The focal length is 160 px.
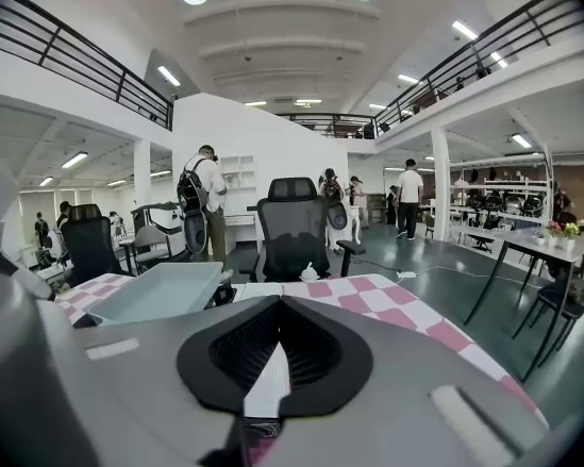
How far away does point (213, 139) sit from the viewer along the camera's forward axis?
290.1 centimetres

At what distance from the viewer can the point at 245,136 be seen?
293.6cm

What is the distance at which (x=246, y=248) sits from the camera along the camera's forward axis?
3291 mm

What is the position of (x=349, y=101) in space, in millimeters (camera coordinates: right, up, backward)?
(2689, 5856, -5743)

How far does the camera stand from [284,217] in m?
1.151

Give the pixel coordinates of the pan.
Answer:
(162, 289)

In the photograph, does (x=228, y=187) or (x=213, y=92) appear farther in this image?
(x=213, y=92)

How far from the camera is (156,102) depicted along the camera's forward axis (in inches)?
92.21

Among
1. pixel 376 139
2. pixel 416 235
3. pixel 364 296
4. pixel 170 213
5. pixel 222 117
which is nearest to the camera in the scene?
pixel 364 296

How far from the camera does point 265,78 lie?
15.554 ft

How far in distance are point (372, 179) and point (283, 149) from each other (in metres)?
4.233

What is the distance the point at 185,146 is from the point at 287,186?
132.58 inches

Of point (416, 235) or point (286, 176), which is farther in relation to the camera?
point (416, 235)

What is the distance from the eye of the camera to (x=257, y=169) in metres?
3.071

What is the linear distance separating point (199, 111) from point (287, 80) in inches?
179.55

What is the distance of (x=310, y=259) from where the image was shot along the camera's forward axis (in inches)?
45.87

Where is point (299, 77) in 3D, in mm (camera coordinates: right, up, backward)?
(404, 6222, -4798)

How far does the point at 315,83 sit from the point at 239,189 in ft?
20.077
